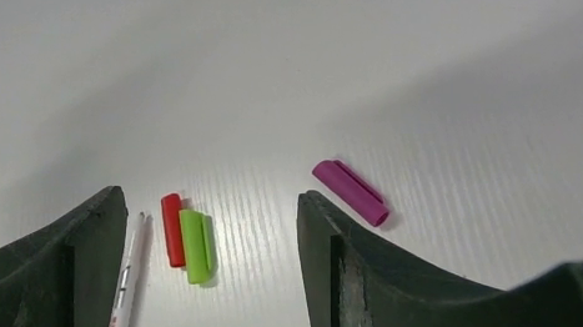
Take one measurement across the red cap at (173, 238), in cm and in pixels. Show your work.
Actual size ~ 4.2 cm
Opposite edges: (170, 194), (175, 266)
Size in the image = sqrt((175 - 170)**2 + (266 - 194)**2) = 72 px
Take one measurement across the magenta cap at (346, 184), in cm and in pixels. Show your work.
Actual size ~ 4.1 cm
Opposite edges: (322, 163), (385, 218)
Size in the image = sqrt((385 - 322)**2 + (218 - 163)**2) = 84 px
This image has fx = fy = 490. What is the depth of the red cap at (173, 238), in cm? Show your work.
Distance from the camera = focal length * actual size / size in the image = 490 * 4.2 / 72 = 28.6 cm
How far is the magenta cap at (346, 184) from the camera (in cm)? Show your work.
Distance from the camera = focal length * actual size / size in the image = 490 * 4.1 / 84 = 23.9 cm
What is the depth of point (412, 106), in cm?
24.5
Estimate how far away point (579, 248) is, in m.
0.192
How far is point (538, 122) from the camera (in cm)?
21.4
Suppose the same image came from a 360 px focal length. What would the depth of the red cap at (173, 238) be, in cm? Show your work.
Distance from the camera = focal length * actual size / size in the image = 360 * 4.2 / 72 = 21.0 cm
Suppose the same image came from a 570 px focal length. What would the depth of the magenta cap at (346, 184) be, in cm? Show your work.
Distance from the camera = focal length * actual size / size in the image = 570 * 4.1 / 84 = 27.8 cm
